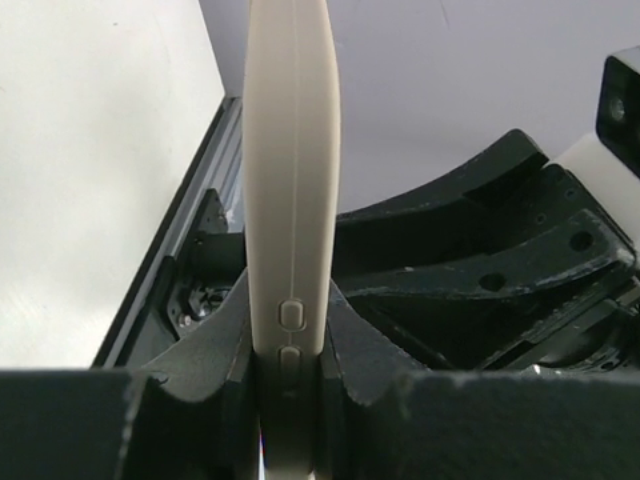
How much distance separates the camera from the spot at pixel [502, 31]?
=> approximately 68.2 cm
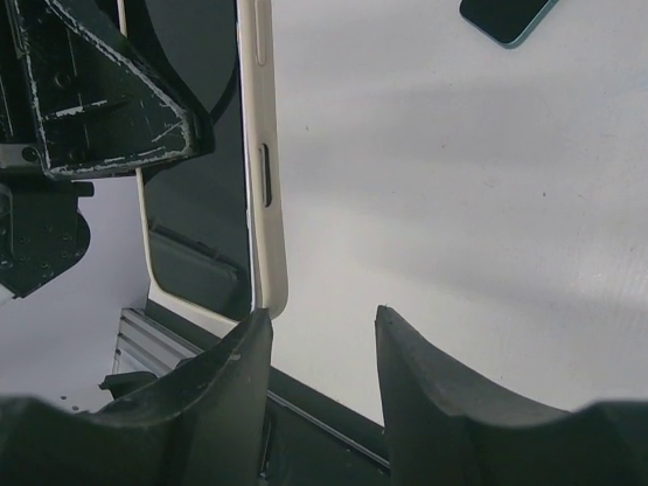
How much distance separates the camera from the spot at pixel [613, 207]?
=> approximately 30.3 cm
